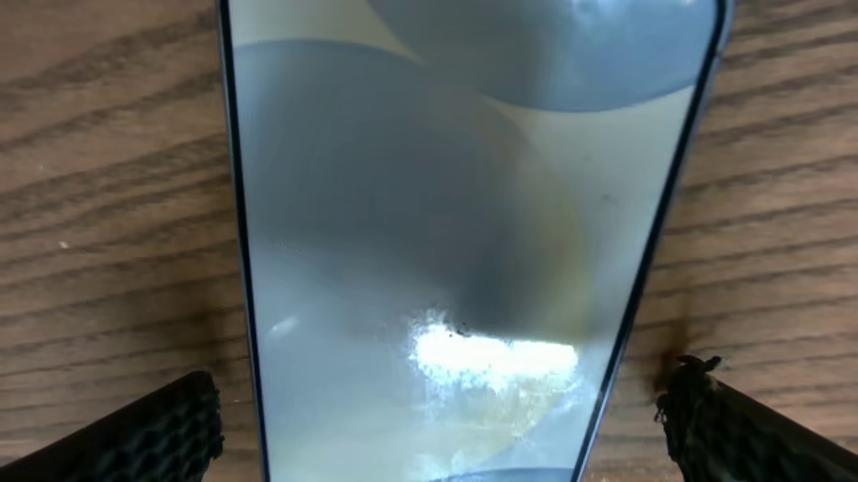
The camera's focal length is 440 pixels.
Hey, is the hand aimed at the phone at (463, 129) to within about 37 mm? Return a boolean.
false

